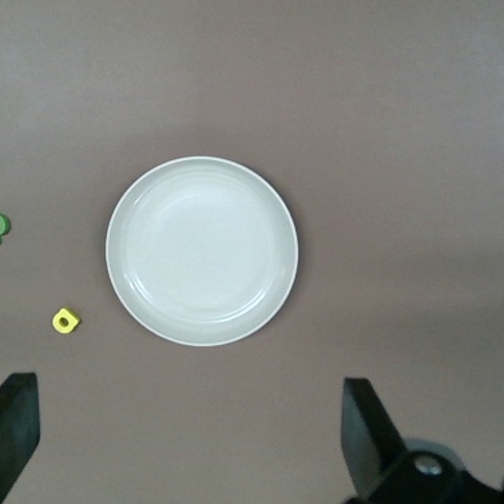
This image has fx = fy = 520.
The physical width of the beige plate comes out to 19.9 cm.
